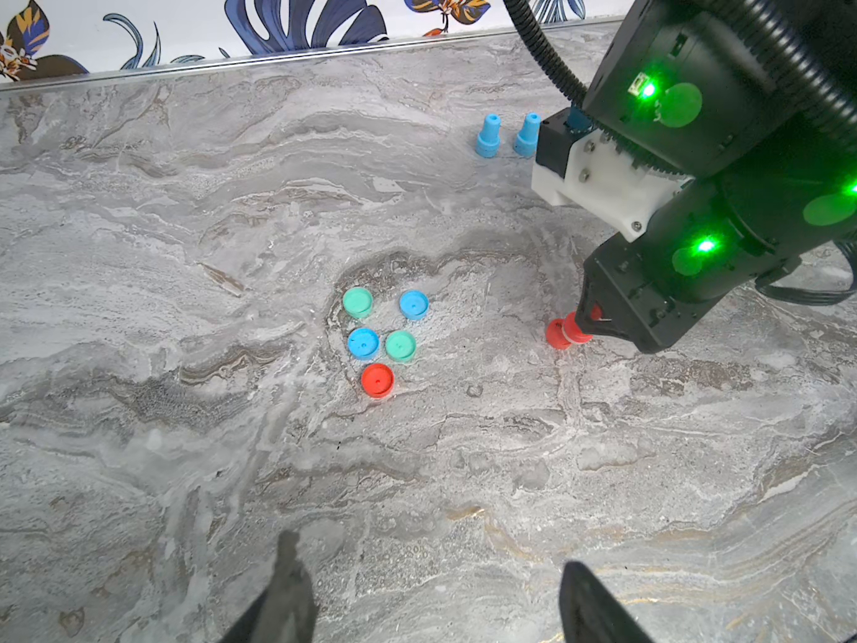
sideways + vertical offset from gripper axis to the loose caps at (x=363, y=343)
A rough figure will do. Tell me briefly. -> Go 6cm left and 7cm down.
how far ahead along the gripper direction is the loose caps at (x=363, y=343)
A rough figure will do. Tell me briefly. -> Roughly 26cm.
